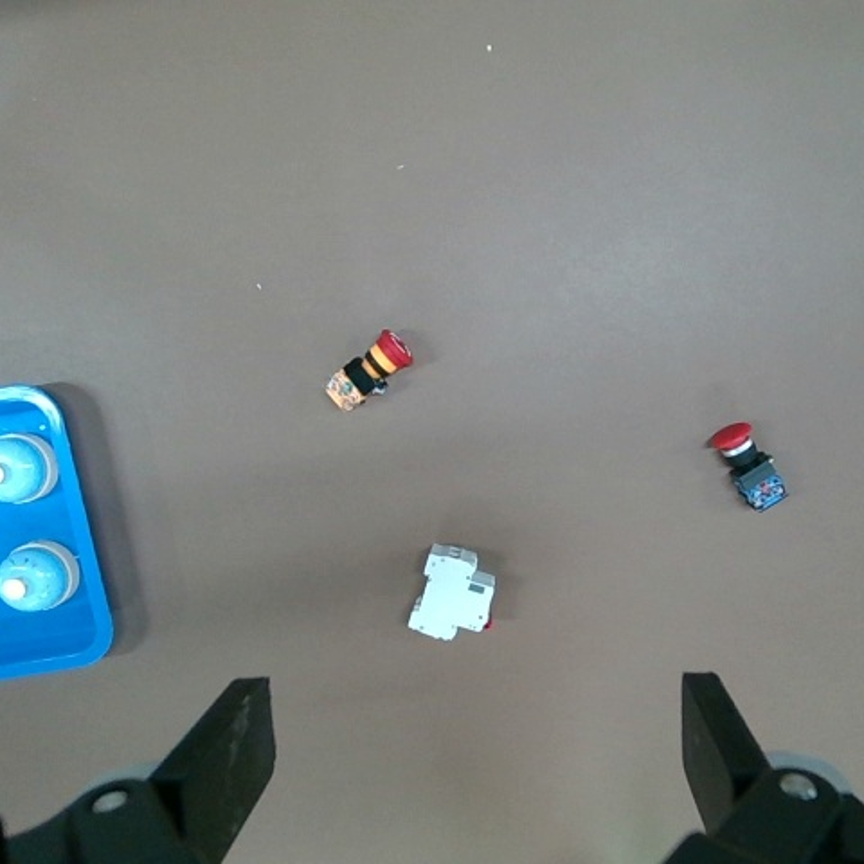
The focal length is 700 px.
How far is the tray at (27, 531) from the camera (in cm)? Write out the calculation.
Actual size ≈ 26.5 cm
Endpoints: (27, 387), (27, 674)
Size in the image = 674 - 387 = 287 px
Distance = focal length * actual size / size in the image = 700 * 26.5 / 287 = 64.6 cm
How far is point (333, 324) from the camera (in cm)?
63.5
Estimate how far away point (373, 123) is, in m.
0.61
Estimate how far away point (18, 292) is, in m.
0.63
